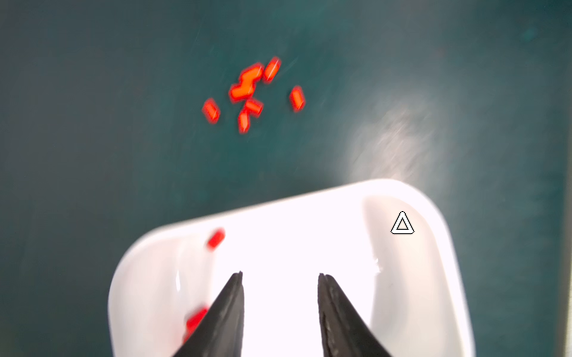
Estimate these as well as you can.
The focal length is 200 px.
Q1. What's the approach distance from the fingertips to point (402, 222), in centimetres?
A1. 8.1

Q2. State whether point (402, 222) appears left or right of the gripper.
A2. right

